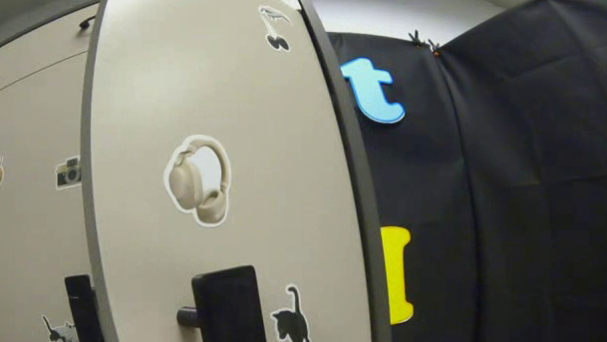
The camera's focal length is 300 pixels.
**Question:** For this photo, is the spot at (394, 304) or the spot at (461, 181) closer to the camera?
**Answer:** spot at (394, 304)

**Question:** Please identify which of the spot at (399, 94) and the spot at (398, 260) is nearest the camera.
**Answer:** spot at (398, 260)

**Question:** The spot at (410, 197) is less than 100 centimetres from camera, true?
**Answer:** yes

